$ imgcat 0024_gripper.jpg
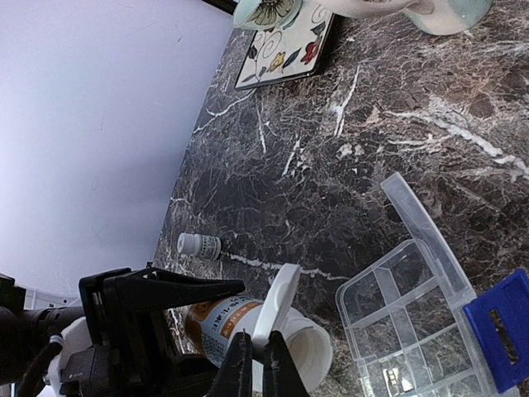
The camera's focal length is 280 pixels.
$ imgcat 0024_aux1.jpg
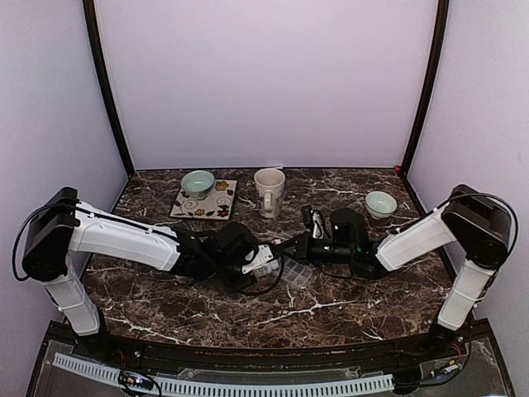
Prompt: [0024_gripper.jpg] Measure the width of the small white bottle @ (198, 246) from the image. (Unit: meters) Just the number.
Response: 0.030

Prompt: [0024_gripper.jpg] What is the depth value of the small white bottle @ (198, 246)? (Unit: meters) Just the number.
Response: 0.334

